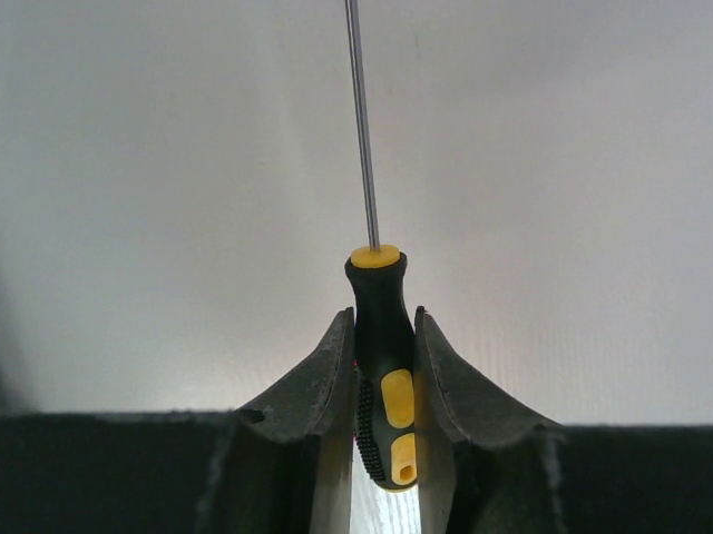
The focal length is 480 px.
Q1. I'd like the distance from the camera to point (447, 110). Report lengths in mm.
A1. Looks like 200mm.

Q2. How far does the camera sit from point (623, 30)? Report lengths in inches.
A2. Roughly 7in.

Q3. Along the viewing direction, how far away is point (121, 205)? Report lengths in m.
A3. About 0.23m.

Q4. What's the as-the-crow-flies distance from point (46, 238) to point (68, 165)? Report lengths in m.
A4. I get 0.04m.

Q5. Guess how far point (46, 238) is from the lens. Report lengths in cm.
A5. Approximately 24cm.

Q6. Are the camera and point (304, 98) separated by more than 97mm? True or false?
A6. true

